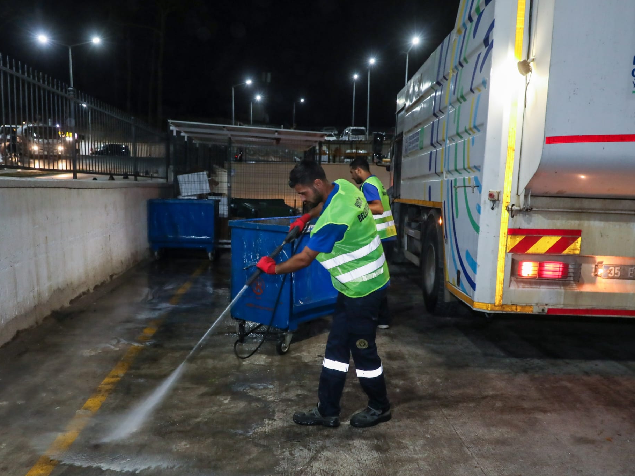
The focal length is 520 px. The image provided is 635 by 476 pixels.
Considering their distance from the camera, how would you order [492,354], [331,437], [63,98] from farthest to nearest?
[63,98] > [492,354] > [331,437]

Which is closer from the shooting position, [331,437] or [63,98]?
[331,437]

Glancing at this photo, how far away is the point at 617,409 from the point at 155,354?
3898mm

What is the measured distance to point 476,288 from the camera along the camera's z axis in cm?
465

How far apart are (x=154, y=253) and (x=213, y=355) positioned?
583cm

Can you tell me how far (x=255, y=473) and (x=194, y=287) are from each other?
515cm

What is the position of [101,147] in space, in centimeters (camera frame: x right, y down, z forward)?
(-350, -147, 841)

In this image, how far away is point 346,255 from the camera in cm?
345

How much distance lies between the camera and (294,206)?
1290cm

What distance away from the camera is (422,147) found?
7154 millimetres

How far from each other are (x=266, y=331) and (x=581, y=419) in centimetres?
268

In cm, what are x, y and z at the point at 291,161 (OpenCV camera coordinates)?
(-67, -196, 1323)

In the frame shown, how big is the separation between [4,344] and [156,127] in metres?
32.2

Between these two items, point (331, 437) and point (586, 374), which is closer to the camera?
point (331, 437)

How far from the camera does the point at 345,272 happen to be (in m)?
3.46

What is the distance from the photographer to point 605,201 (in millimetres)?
4495

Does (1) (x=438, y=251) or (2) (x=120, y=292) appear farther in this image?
(2) (x=120, y=292)

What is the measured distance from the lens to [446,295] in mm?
5822

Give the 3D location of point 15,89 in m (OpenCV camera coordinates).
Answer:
(-3.32, -1.63, 5.69)

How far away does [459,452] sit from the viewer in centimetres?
320

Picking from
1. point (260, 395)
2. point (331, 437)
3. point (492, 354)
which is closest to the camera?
point (331, 437)

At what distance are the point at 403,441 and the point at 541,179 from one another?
2370 mm

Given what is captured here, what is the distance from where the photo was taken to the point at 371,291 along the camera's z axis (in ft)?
11.4
